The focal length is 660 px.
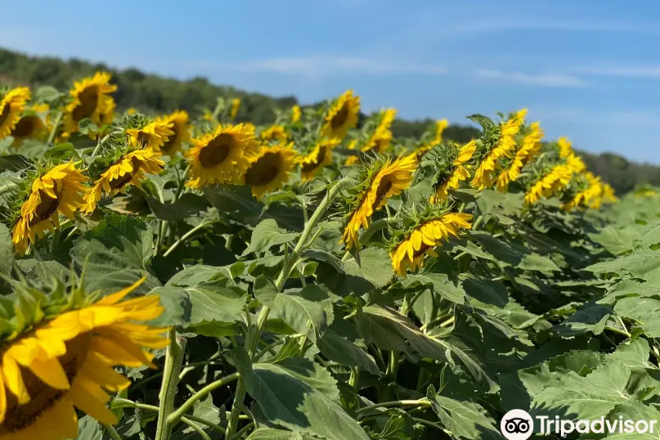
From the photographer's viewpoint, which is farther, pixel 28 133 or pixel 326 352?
pixel 28 133

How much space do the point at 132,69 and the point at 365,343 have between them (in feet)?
104

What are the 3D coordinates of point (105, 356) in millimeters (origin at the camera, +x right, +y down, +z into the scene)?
(-352, 215, 1032)

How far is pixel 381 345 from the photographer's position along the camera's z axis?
191 cm

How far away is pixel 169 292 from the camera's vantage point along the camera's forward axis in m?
1.38

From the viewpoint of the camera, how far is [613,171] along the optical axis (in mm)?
29487

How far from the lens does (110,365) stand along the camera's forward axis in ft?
3.40

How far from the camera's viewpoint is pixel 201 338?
2.45m

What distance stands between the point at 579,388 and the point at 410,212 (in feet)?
2.60

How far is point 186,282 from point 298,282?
86 centimetres

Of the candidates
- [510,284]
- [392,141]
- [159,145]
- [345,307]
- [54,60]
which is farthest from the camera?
[54,60]

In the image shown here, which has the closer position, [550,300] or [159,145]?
[159,145]

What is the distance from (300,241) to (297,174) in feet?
9.07

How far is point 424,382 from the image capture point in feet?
8.14

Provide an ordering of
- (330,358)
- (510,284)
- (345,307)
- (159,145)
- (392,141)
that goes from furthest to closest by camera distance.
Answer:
(392,141)
(510,284)
(159,145)
(345,307)
(330,358)

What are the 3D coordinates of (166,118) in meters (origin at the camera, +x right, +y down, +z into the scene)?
(-0.80, -0.49, 3.21)

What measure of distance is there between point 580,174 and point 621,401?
3752 millimetres

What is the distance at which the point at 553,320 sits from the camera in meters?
3.10

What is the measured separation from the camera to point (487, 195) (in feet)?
9.59

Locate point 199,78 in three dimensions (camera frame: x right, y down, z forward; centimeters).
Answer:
(-583, -633, 2948)

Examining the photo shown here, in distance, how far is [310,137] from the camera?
464 cm

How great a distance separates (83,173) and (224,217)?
2.33 feet

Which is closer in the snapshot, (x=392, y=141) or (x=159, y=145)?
(x=159, y=145)
